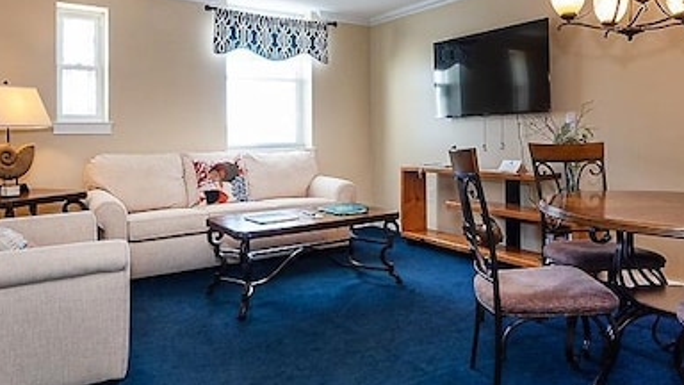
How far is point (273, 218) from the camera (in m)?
3.931
